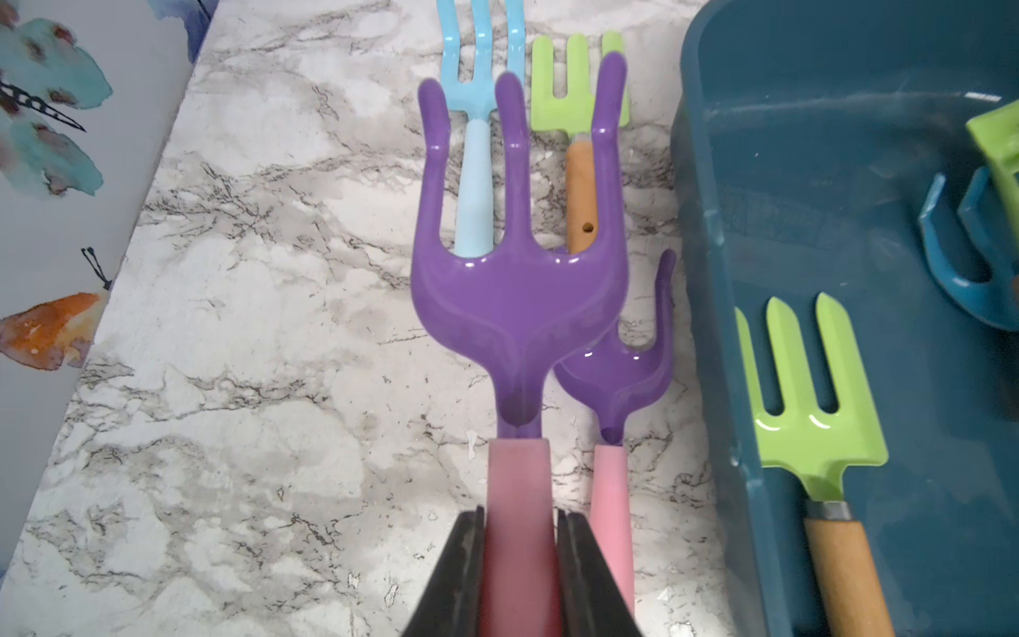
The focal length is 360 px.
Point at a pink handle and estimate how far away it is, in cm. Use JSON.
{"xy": [521, 567], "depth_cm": 7.4}
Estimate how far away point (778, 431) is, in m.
0.190
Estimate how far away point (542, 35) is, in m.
0.283
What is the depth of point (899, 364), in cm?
20.0
